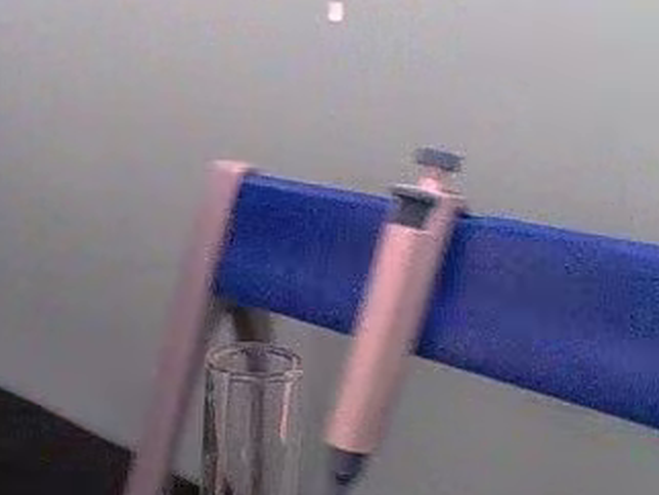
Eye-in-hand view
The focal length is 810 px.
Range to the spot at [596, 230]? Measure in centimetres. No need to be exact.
45 centimetres or so.
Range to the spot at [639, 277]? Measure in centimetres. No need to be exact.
33 centimetres or so.
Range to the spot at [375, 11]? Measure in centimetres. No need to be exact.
50 centimetres or so.
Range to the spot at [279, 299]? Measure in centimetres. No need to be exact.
42 centimetres or so.
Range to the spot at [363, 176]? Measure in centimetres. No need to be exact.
52 centimetres or so.
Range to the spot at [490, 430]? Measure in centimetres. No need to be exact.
50 centimetres or so.
